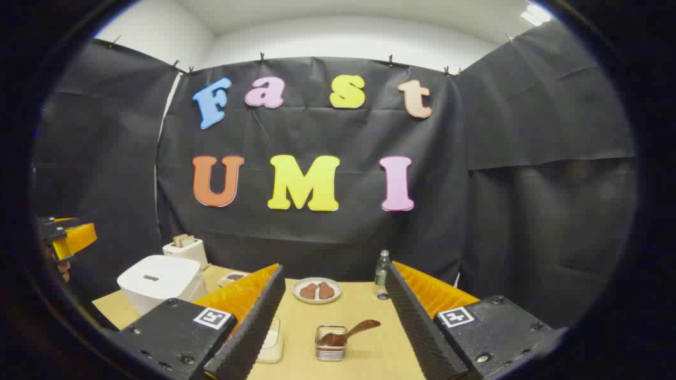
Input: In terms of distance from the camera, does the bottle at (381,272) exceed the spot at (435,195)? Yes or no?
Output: no
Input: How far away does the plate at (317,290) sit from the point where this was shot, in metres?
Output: approx. 0.736 m
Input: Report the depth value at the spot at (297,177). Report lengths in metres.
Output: approx. 0.983 m
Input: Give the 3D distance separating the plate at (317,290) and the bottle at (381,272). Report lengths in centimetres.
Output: approx. 27.6 cm
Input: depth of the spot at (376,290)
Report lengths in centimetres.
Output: approx. 71.8 cm
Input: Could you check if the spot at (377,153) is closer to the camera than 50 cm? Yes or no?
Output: no
